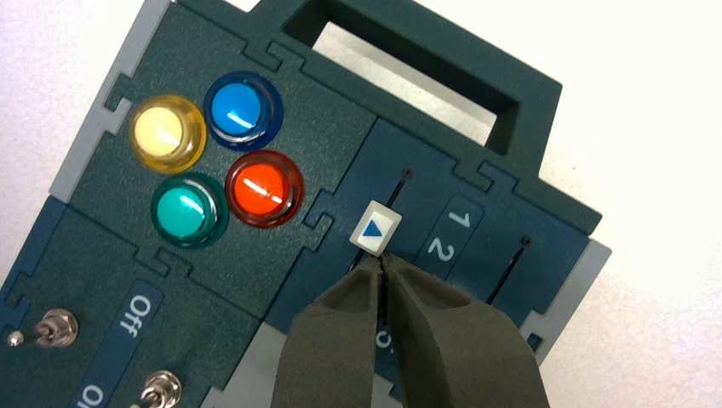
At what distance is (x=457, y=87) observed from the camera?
0.543 ft

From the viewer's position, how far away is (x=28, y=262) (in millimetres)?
159

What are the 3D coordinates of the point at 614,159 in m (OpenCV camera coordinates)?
(0.161, -0.027, 0.227)

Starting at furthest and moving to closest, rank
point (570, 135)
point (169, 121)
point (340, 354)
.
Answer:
point (570, 135), point (169, 121), point (340, 354)

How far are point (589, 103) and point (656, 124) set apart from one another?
4.3 centimetres

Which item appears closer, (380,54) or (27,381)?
(27,381)

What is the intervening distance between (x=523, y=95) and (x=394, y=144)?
5.5 cm

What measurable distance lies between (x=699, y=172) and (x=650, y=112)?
4.8 centimetres

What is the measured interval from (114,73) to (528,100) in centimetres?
17.3

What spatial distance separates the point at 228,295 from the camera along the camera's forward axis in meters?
0.154

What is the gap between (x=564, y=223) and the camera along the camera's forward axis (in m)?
0.146

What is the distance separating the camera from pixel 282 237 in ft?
0.497

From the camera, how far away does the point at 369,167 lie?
5.85 inches

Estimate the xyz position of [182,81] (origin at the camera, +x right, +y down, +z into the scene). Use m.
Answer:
(-0.074, -0.051, 0.151)

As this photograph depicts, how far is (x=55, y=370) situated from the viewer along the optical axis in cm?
16.0

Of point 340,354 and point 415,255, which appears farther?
point 415,255

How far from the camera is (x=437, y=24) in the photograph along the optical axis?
0.477ft

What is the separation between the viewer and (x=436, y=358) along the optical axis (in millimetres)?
74

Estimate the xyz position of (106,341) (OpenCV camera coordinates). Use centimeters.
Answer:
(-11.1, 6.2, 15.8)

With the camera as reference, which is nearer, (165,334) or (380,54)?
(165,334)

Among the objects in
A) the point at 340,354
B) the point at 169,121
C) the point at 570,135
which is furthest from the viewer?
the point at 570,135

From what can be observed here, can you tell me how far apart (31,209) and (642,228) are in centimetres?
40.8

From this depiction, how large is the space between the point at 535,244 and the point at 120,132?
18.0cm
